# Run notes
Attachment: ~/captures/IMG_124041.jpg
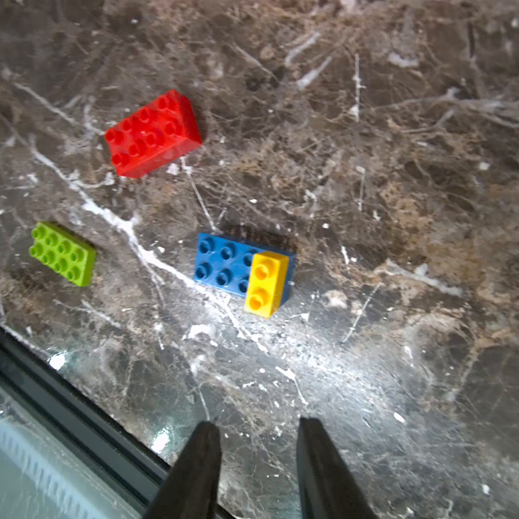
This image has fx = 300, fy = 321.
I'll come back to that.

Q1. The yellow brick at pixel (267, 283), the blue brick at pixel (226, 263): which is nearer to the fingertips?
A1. The yellow brick.

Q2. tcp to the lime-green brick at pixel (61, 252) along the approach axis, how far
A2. About 17.3cm.

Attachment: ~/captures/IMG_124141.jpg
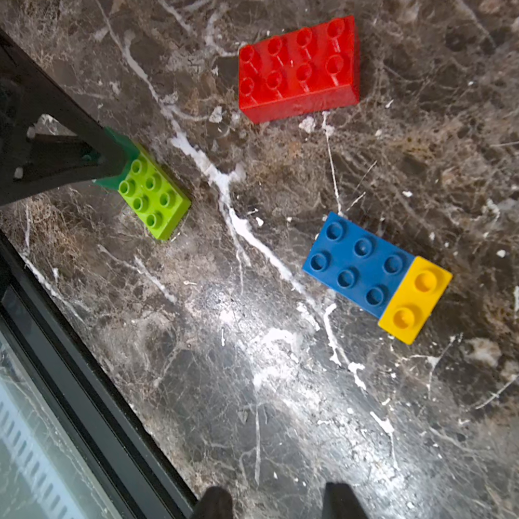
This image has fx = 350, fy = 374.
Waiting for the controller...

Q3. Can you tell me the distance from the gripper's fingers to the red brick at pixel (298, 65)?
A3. About 18.3cm.

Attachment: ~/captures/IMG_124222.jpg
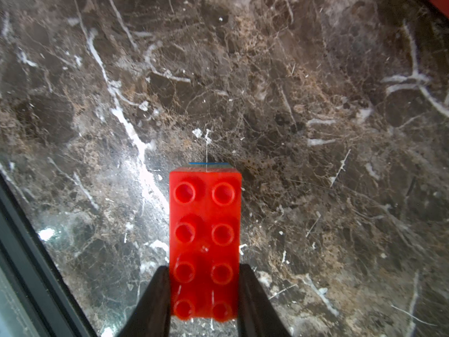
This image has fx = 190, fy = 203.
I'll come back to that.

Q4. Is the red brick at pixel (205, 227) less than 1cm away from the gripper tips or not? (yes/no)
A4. No.

